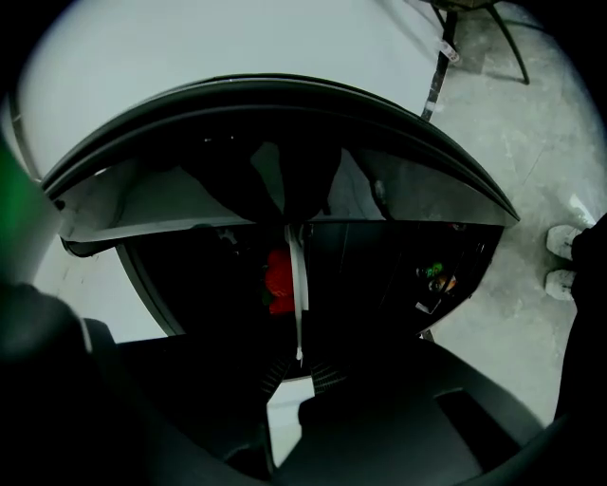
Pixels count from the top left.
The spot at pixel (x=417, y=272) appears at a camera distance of 46.9 centimeters.
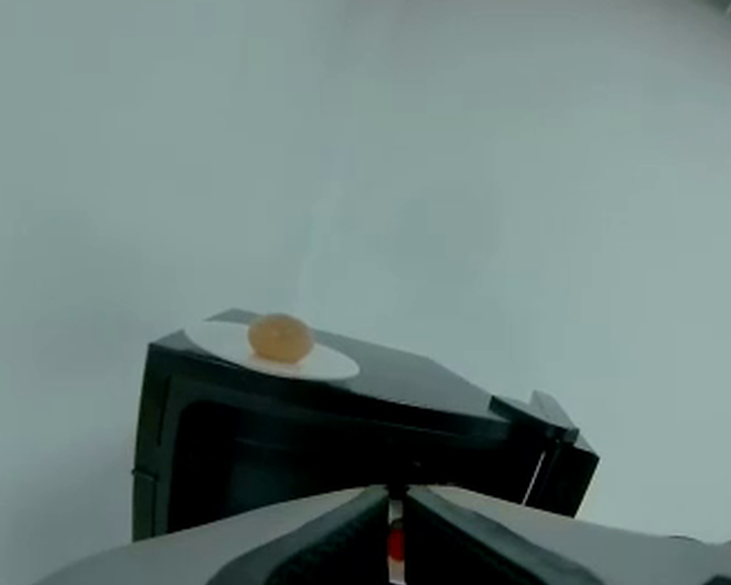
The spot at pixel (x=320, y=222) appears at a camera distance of 105.7 centimeters.
